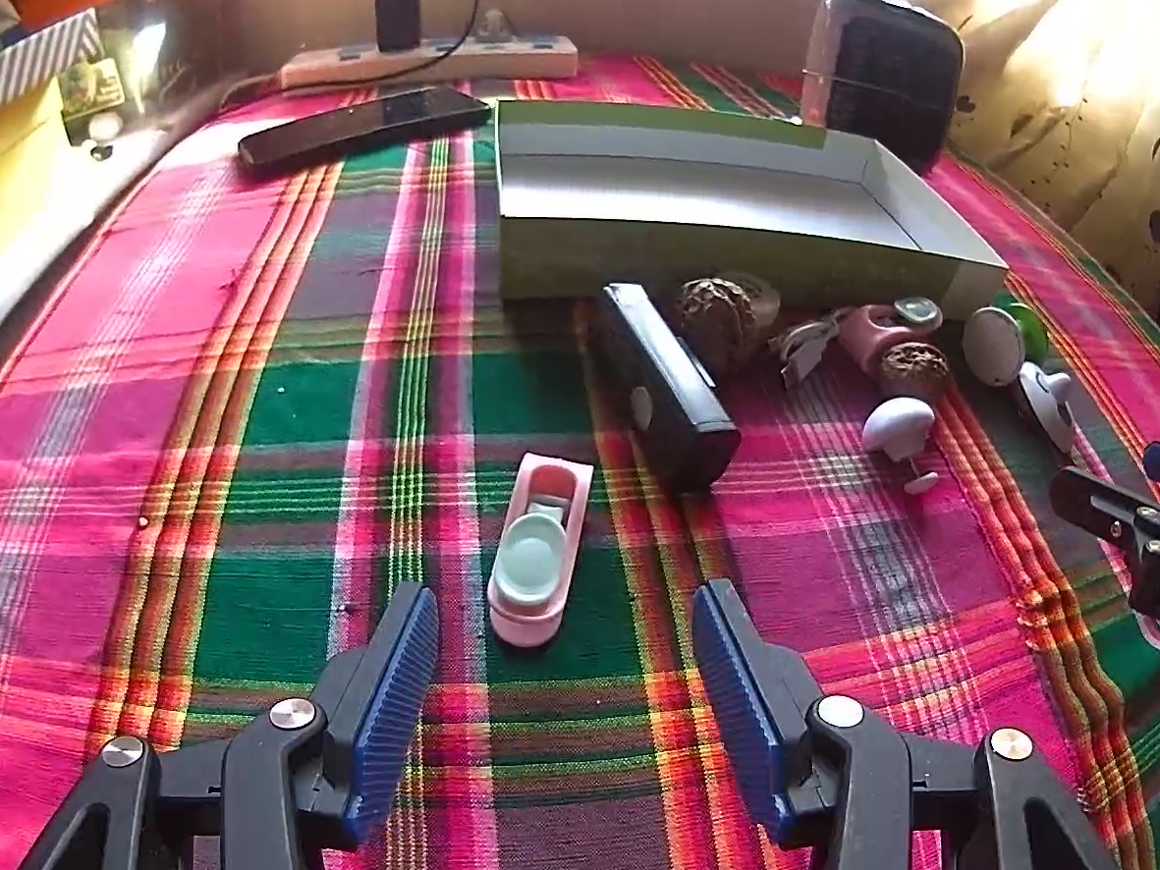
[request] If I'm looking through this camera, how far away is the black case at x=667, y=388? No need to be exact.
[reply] Depth: 16cm.
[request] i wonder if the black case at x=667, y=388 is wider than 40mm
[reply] No.
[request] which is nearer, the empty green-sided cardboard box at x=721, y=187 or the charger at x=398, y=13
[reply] The empty green-sided cardboard box is nearer.
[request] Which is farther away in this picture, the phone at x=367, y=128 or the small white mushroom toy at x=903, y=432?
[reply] Probably the phone.
